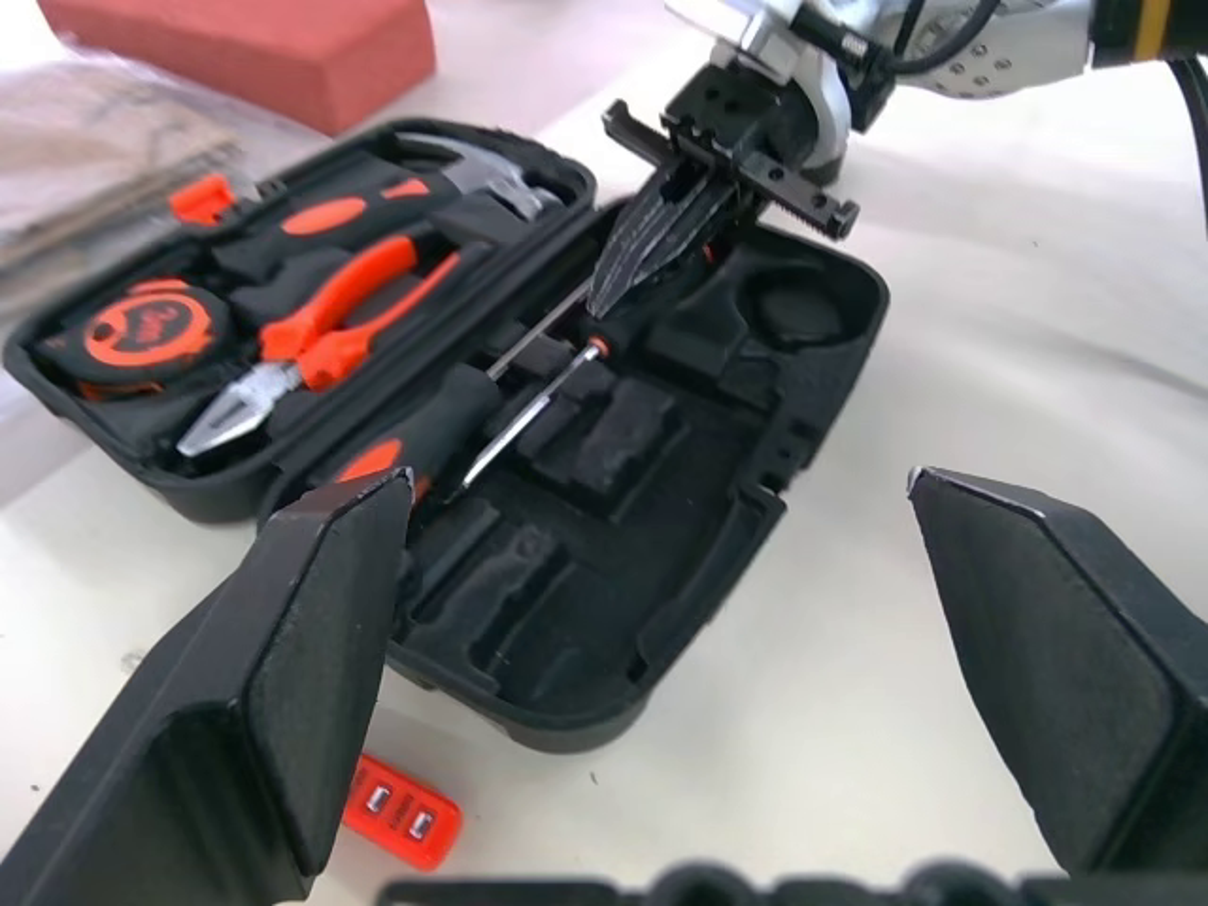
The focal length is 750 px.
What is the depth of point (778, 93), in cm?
26.8
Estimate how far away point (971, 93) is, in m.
0.309
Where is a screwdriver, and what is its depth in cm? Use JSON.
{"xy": [438, 429], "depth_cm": 26.2}
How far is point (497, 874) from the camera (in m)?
0.195
